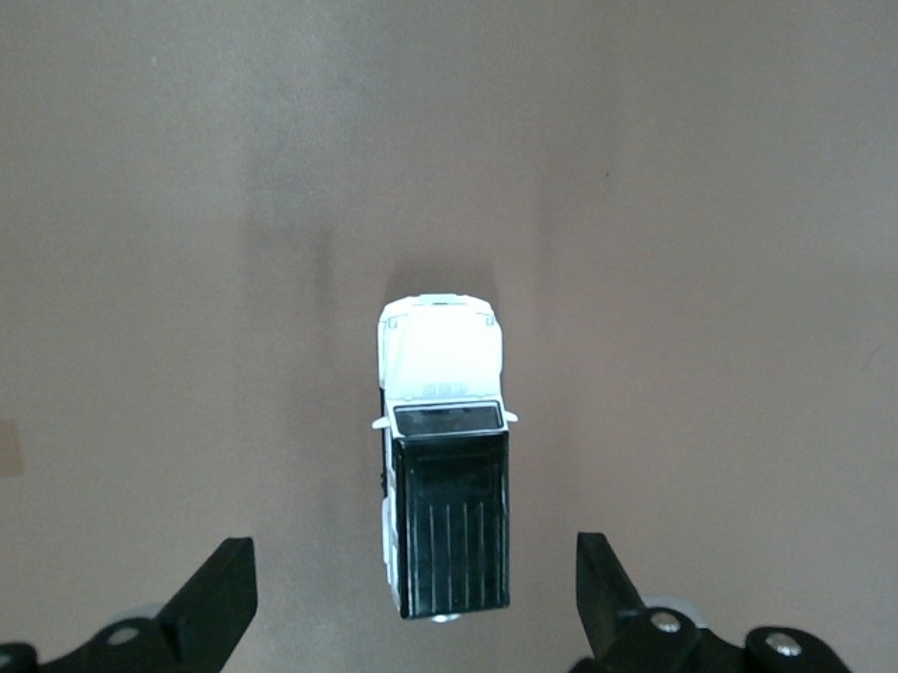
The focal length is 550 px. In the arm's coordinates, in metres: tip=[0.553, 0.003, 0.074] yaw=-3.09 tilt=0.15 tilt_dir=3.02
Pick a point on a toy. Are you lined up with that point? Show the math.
Toy: at (441, 470)
Going straight down, the gripper lands at: (411, 505)
Gap right in the picture ≈ 0.011 m
Gap up in the picture ≈ 0.012 m
Picture right, in the arm's axes = (cos(yaw), sin(yaw)) = (cos(-3.09), sin(-3.09)) = (-0.999, -0.052)
Picture up, in the arm's axes = (-sin(yaw), cos(yaw)) = (0.052, -0.999)
Move = gap right × picture right + gap up × picture up = 0.011 × (-0.999, -0.052) + 0.012 × (0.052, -0.999) = (-0.010, -0.013) m
New position = tip + move = (0.553, 0.003) + (-0.010, -0.013) = (0.543, -0.010) m
Length of the move = √((-0.010)² + (-0.013)²) = 0.016 m
Lined up (within 0.02 m)? 0.016 < 0.02, so yes
